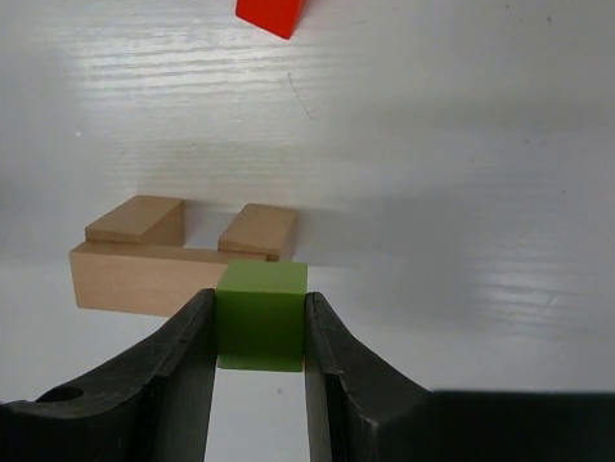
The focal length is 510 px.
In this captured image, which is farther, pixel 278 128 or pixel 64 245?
pixel 64 245

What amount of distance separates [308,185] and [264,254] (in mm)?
53

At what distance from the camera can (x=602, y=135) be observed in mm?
211

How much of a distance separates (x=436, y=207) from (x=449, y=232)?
0.043 feet

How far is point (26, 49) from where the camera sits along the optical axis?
0.738 feet

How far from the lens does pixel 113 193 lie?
0.799 feet

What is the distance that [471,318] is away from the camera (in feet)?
0.798

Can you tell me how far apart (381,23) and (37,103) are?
0.162 meters

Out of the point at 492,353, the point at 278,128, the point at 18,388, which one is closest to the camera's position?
the point at 278,128

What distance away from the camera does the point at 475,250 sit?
0.232 meters

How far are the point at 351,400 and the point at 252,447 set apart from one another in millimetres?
239

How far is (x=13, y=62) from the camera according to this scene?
8.96 inches

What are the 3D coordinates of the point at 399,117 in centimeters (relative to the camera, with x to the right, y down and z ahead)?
(3.9, -4.8, 21.7)

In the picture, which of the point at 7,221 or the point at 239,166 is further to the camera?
the point at 7,221

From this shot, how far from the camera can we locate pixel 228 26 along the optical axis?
212 mm

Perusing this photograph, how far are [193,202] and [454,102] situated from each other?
4.92 inches

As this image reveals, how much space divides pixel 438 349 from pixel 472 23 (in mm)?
148

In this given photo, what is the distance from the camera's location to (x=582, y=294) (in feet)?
0.765

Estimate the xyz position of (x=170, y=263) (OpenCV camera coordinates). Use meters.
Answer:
(-0.050, 0.012, 0.182)

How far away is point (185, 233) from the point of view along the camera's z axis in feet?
0.806

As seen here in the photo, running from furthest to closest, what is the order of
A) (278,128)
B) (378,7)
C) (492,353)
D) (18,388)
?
(18,388), (492,353), (278,128), (378,7)

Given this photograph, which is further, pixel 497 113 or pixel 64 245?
pixel 64 245

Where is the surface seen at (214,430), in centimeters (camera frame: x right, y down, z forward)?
(-5.3, 11.4, 28.4)
